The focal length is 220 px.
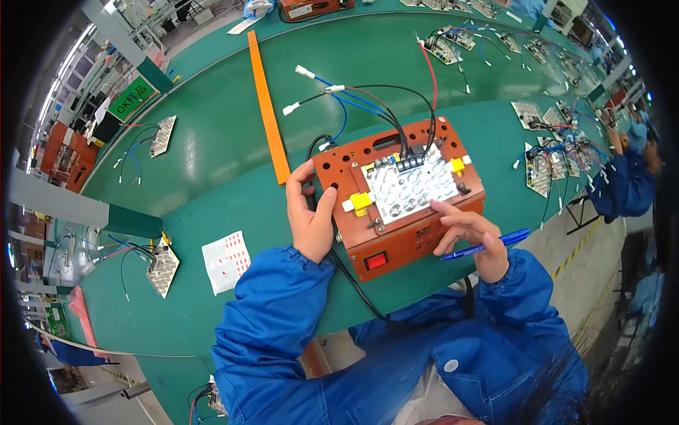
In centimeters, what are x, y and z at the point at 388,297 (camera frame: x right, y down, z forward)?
(8.5, 14.2, 35.8)

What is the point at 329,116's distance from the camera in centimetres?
42.2

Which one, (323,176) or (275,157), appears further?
(275,157)

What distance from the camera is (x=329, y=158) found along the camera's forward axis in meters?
0.325

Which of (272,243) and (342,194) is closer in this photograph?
(342,194)

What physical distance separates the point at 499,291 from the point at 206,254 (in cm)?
53.4

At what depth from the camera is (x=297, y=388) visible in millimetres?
234

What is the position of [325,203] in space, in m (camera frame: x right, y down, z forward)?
(-0.021, -0.019, 0.299)

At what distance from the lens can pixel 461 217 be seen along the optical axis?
25.5 centimetres

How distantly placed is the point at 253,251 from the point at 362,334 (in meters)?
0.359

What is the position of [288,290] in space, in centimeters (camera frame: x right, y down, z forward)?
(-7.3, 10.3, 29.0)

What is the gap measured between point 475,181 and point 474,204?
0.039 meters

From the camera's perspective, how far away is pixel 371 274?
343 millimetres

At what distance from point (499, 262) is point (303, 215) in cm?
28.0

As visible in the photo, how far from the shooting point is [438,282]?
14.33 inches

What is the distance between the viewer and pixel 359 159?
0.315 m

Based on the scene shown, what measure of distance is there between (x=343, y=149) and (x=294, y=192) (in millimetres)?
101

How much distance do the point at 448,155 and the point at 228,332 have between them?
45.8cm

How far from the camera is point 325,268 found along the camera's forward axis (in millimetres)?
319

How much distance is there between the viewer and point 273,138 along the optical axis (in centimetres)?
40.5
